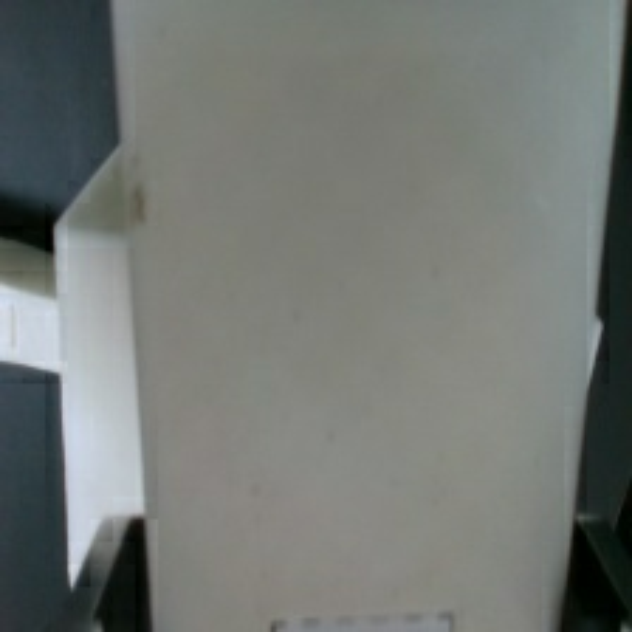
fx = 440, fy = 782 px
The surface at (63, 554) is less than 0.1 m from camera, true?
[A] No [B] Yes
A
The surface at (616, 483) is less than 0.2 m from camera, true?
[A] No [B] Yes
A
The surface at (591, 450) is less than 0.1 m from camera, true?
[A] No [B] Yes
A
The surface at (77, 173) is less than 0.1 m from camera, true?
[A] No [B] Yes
A
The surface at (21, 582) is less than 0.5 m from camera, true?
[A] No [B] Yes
B
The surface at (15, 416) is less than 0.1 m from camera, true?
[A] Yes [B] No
B
